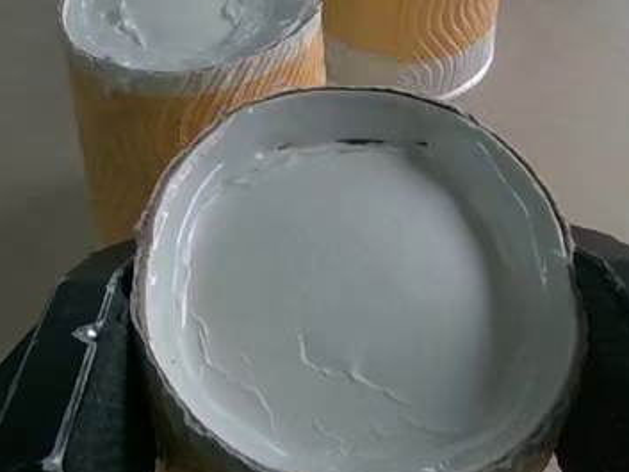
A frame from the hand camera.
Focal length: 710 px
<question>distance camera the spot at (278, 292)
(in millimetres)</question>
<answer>85 millimetres.</answer>
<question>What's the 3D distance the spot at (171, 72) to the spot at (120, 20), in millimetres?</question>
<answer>19 millimetres.</answer>
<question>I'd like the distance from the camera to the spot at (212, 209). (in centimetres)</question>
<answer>9.1 centimetres.</answer>
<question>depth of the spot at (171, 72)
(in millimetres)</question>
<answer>130 millimetres.</answer>
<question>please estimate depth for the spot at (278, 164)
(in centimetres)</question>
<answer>9.5 centimetres.</answer>
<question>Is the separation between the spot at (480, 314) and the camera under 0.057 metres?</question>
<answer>Nope.</answer>
